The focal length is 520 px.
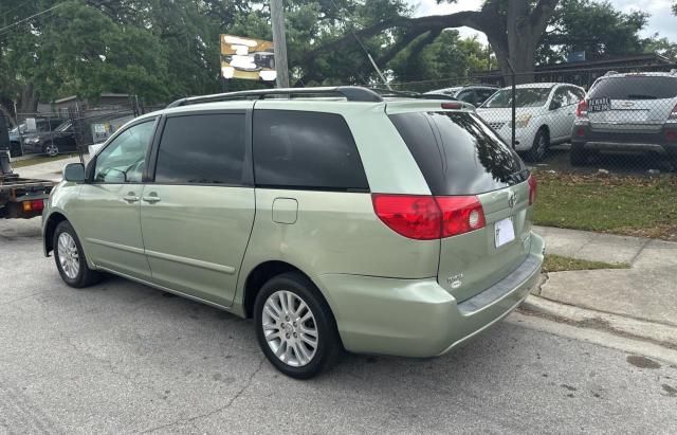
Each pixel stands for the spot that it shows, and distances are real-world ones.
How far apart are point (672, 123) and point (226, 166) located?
7322 millimetres

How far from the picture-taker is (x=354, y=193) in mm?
2879

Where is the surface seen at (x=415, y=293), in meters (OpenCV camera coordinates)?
(0.40, 0.39, 2.70)

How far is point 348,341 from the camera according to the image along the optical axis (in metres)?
2.98

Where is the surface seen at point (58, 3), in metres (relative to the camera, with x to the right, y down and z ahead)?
(-12.62, -9.64, 23.61)

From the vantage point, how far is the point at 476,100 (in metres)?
13.5

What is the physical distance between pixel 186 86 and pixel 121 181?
2471cm

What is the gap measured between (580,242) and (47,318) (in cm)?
537

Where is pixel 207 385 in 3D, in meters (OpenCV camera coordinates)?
(-0.82, 1.06, 3.29)

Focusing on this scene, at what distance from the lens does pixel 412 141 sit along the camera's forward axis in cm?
290

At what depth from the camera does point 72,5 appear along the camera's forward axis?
2195 cm

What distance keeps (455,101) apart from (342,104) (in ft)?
2.87

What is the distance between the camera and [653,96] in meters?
8.14

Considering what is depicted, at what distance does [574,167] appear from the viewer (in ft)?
31.8

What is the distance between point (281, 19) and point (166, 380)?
712cm

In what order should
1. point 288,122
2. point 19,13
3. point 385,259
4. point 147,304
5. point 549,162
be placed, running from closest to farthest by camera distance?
point 385,259 → point 288,122 → point 147,304 → point 549,162 → point 19,13

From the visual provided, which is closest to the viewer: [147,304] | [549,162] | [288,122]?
[288,122]

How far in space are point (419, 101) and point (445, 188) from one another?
0.71m

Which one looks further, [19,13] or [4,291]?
[19,13]

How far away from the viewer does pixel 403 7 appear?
2745 cm

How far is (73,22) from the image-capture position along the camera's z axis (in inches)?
857

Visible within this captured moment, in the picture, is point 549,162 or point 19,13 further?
point 19,13
